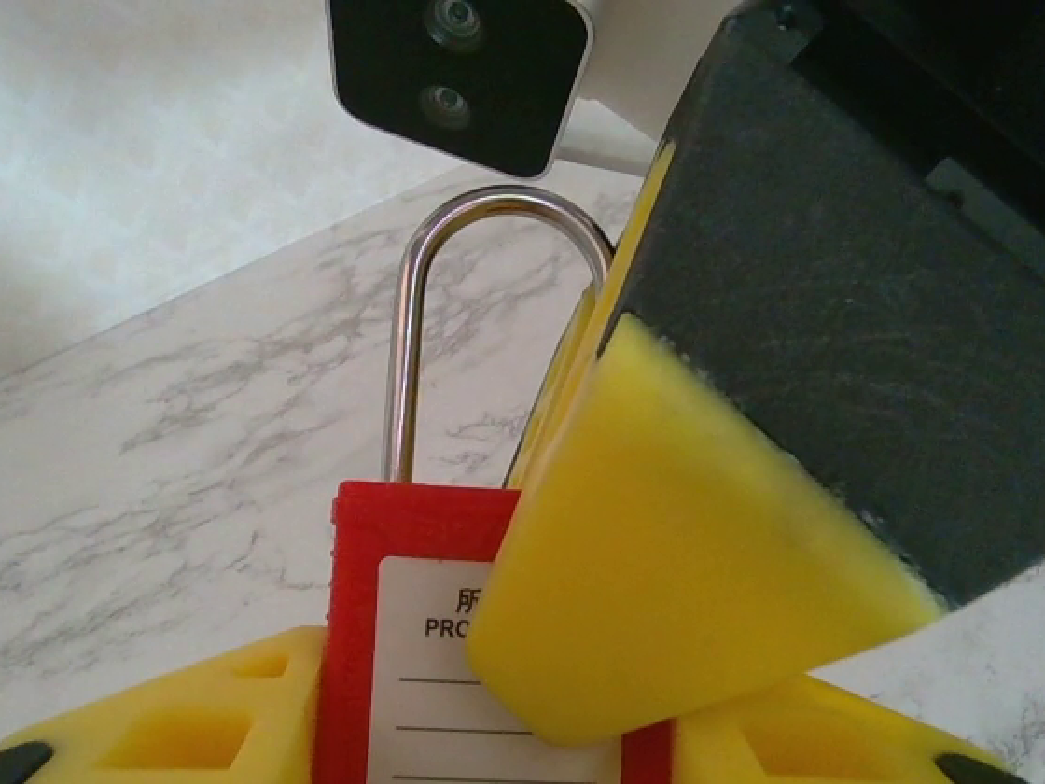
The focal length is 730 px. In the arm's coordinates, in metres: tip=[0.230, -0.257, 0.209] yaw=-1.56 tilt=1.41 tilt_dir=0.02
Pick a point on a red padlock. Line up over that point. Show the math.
Red padlock: pixel (357, 560)
Going straight down, the gripper lands at: (491, 672)
Gap right in the picture: about -0.012 m
Gap up in the picture: about -0.003 m
Picture right, in the arm's axes = (cos(yaw), sin(yaw)) = (cos(-1.56), sin(-1.56)) = (0.011, -1.000)
Picture up, in the arm's axes = (-sin(yaw), cos(yaw)) = (1.000, 0.011)
Move = gap right * picture right + gap up * picture up = -0.012 * (0.011, -1.000) + (-0.003) * (1.000, 0.011) = (-0.003, 0.012) m
Target = tip + move = (0.230, -0.257) + (-0.003, 0.012) = (0.227, -0.245) m
Distance to move = sqrt((-0.003)^2 + 0.012^2) = 0.012 m
Lined up before the move (within 0.02 m)? 0.012 < 0.02, so yes
